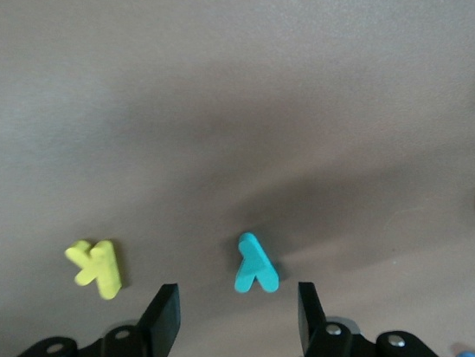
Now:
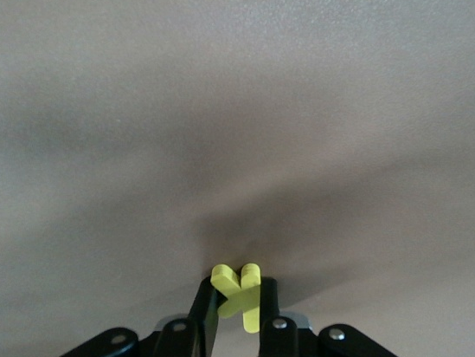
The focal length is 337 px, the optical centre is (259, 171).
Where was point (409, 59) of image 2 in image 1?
[202, 70]
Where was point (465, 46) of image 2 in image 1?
[249, 59]
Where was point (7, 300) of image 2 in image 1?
out of view
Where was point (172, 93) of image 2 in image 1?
[17, 99]
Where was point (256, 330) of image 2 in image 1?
[108, 296]
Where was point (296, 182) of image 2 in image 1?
[126, 172]
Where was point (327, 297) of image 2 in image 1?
[171, 273]
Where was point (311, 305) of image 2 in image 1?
[159, 279]
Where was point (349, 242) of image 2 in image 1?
[180, 225]
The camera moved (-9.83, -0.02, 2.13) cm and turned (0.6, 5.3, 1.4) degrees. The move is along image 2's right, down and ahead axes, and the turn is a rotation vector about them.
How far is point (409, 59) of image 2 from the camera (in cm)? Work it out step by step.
Same point in image 1: (202, 70)
Lens distortion: small
Corrected for the turn = (202, 70) rotated by (-0.6, -5.3, -1.4) degrees = (167, 74)
Parallax in x = 167 - 409 = -242 px
Pixels from centre = 167 - 259 = -92 px
Depth = (focal length * move right - pixels from centre * move ahead) / parallax = (337 * (-9.83) - (-92) * 2.13) / (-242) = (-3312.71 - (-195.96)) / (-242) = -3116.75 / (-242) = 12.9 cm
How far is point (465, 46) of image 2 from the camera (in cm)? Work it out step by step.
Same point in image 1: (249, 59)
Lens distortion: small
Corrected for the turn = (249, 59) rotated by (-0.6, -5.3, -1.4) degrees = (215, 63)
Parallax in x = 215 - 465 = -250 px
Pixels from centre = 215 - 259 = -44 px
Depth = (focal length * move right - pixels from centre * move ahead) / parallax = (337 * (-9.83) - (-44) * 2.13) / (-250) = (-3312.71 - (-93.72)) / (-250) = -3218.99 / (-250) = 12.9 cm
